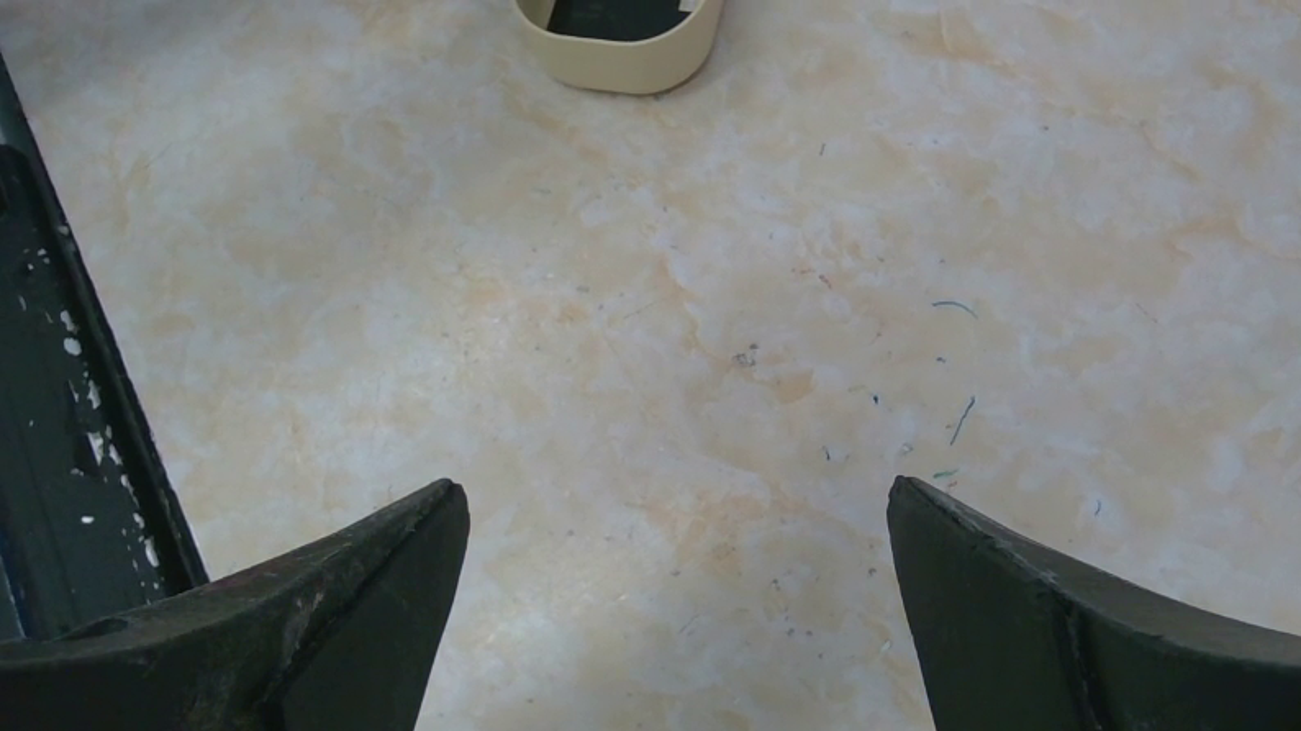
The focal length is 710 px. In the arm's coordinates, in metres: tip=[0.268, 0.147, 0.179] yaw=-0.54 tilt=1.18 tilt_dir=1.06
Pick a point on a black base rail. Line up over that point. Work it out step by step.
Black base rail: pixel (51, 412)
Spot straight below the gripper: (707, 561)
Offset right in the picture ≈ -0.331 m
Offset up in the picture ≈ 0.073 m
Picture right, in the arm's axes = (cos(yaw), sin(yaw)) = (cos(-0.54), sin(-0.54)) = (0.858, -0.514)
Picture up, in the arm's axes = (-sin(yaw), cos(yaw)) = (0.514, 0.858)
Move = offset right × picture right + offset up × picture up = -0.331 × (0.858, -0.514) + 0.073 × (0.514, 0.858) = (-0.246, 0.233) m
Target = tip + move = (0.268, 0.147) + (-0.246, 0.233) = (0.022, 0.380) m
Distance to move = √((-0.246)² + 0.233²) = 0.339 m
Lined up to begin with (within 0.02 m)? 0.339 ≥ 0.02, so no
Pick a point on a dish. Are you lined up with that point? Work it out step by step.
Dish: pixel (623, 40)
Spot straight below the gripper: (707, 561)
Offset right in the picture ≈ -0.042 m
Offset up in the picture ≈ 0.267 m
Picture right, in the arm's axes = (cos(yaw), sin(yaw)) = (cos(-0.54), sin(-0.54)) = (0.858, -0.514)
Picture up, in the arm's axes = (-sin(yaw), cos(yaw)) = (0.514, 0.858)
Move = offset right × picture right + offset up × picture up = -0.042 × (0.858, -0.514) + 0.267 × (0.514, 0.858) = (0.101, 0.251) m
Target = tip + move = (0.268, 0.147) + (0.101, 0.251) = (0.369, 0.398) m
Distance to move = √(0.101² + 0.251²) = 0.271 m
Lined up (within 0.02 m)? 0.271 ≥ 0.02, so no
